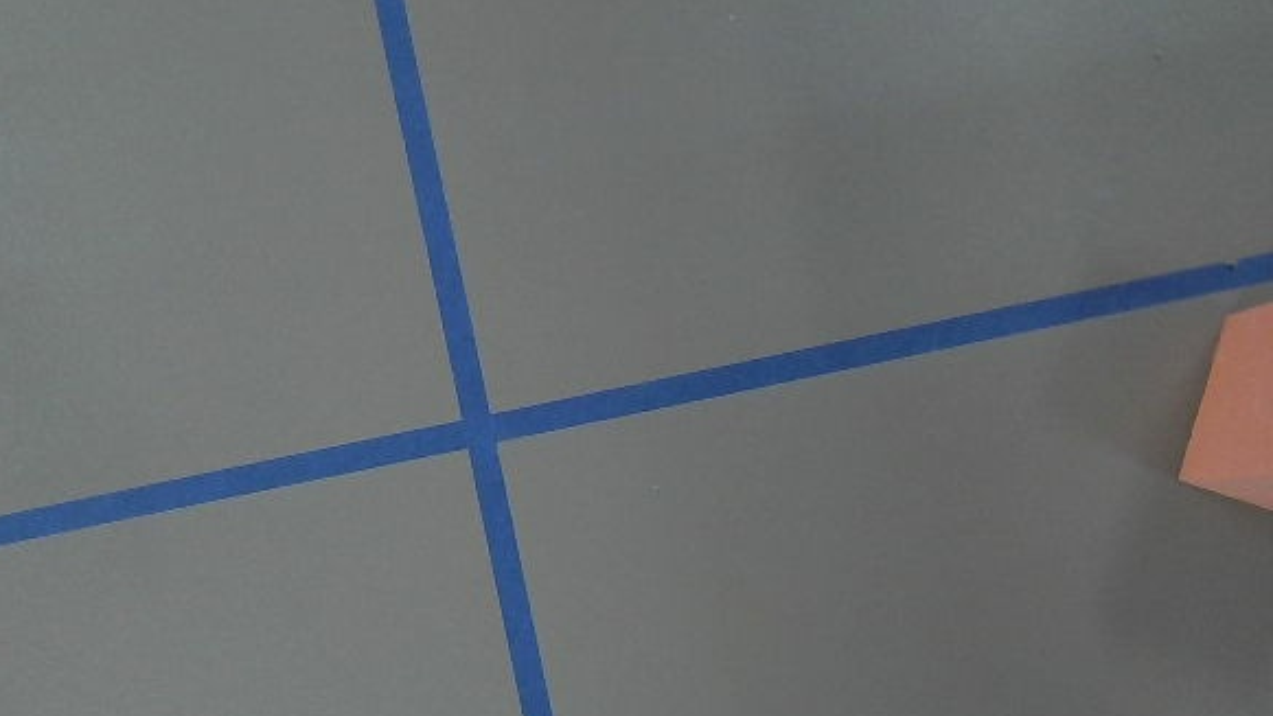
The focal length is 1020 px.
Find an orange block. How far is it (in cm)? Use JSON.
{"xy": [1239, 406], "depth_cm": 33.0}
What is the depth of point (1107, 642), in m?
0.351
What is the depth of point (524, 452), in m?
0.351
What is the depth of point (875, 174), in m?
0.352
